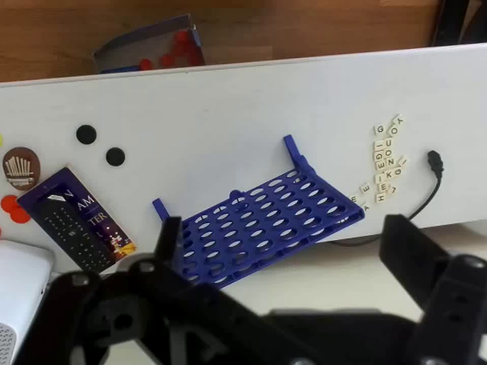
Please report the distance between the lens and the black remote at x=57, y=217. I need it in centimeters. Roughly 60.0 centimeters from the viewpoint.
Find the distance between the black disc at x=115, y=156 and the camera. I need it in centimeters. Approximately 63.6 centimeters.
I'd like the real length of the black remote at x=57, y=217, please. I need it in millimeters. Approximately 159 millimeters.
